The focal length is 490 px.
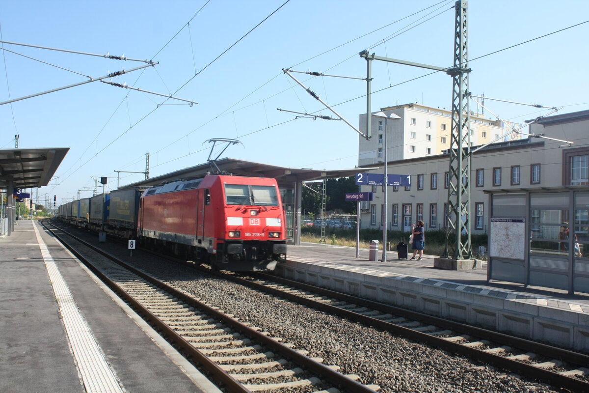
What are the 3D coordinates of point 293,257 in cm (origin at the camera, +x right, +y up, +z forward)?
(-4, -218, 1745)

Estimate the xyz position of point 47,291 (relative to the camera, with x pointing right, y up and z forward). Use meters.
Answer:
(-5.35, -2.05, 10.57)

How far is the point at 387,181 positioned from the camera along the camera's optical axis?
18375 millimetres

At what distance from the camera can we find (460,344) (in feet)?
23.6

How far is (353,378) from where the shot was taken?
5.76 metres

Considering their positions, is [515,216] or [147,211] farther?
[147,211]

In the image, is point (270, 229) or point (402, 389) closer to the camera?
point (402, 389)

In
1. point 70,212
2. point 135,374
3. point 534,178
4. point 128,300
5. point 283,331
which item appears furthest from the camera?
point 70,212

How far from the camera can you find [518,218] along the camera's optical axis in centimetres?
1140

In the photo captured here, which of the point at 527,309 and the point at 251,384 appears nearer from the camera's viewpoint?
the point at 251,384

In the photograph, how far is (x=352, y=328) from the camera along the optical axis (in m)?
8.46

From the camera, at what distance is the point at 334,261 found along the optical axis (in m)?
17.4

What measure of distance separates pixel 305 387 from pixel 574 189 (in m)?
7.85

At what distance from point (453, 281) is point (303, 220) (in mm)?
57386

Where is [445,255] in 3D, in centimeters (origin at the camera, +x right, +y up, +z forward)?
(516, -202, 1664)

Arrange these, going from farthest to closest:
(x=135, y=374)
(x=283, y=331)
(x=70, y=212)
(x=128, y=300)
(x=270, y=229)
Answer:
(x=70, y=212) → (x=270, y=229) → (x=128, y=300) → (x=283, y=331) → (x=135, y=374)

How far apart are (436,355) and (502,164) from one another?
36.8m

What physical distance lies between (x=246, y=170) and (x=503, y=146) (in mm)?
25356

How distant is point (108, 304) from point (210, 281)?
4857 mm

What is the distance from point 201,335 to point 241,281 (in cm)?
588

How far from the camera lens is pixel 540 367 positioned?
6512 mm

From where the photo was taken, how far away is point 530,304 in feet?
27.2

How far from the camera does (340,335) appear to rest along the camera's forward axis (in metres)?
7.92
